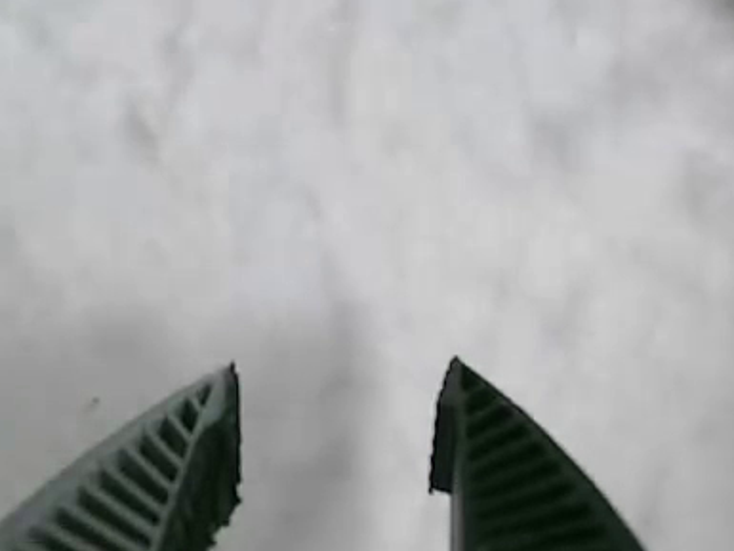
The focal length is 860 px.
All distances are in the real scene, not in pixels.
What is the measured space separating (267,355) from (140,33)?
0.177 feet

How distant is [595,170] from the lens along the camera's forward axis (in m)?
0.134

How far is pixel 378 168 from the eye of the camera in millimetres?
132

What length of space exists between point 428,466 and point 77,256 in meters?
0.061

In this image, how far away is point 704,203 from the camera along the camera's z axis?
0.444 ft

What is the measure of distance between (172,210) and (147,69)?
23mm

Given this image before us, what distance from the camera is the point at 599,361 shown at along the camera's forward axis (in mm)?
133

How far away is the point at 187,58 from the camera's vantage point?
131 mm

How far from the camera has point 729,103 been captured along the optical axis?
13.7 cm

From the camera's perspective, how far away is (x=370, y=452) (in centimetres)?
12.9

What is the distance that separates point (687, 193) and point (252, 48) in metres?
0.069

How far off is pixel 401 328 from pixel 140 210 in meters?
0.043

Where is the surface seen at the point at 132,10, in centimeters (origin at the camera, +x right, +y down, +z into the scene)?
(-3.7, -4.2, 13.1)

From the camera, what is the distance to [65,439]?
4.94 inches

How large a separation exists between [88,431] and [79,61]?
0.186 ft

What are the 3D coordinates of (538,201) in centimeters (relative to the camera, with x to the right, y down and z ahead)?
(2.6, -1.1, 13.4)

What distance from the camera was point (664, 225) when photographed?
13.5cm

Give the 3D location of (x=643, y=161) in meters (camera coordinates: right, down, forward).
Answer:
(0.041, -0.017, 0.135)
